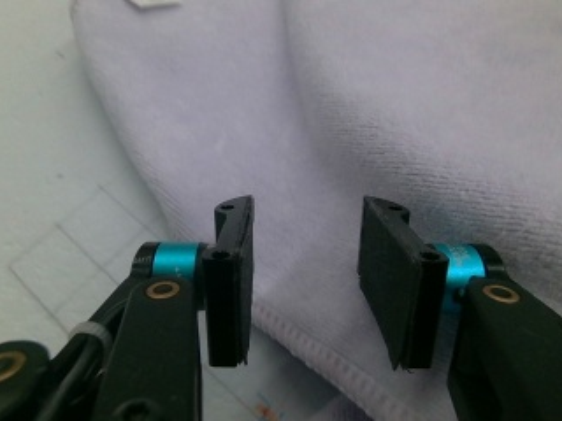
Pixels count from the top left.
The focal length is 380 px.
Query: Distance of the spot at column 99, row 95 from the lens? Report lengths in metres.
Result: Approx. 0.152 m.
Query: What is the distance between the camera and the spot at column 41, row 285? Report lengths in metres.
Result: Approx. 0.120 m.
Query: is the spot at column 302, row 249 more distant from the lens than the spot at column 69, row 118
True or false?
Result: False.
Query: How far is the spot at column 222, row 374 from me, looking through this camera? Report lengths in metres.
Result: Approx. 0.112 m.
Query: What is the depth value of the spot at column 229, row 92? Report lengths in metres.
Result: Approx. 0.159 m.
